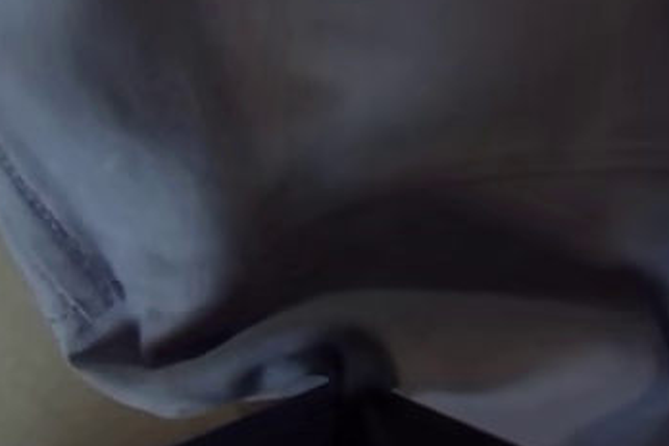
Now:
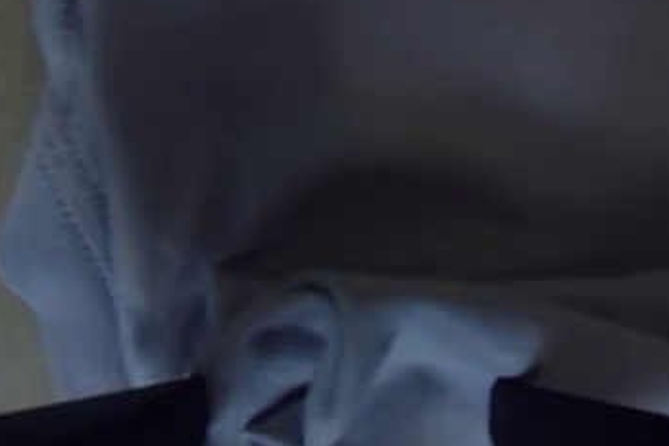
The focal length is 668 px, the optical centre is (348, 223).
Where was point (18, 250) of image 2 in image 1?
moved
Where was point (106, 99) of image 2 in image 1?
moved
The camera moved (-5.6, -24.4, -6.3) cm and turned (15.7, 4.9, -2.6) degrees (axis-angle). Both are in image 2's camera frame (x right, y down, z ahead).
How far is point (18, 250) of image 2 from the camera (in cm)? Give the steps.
Same point in image 1: it moved, so can't triangulate
Depth: about 11.8 cm
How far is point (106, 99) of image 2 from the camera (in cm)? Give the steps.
Same point in image 1: it moved, so can't triangulate
Depth: about 10.4 cm
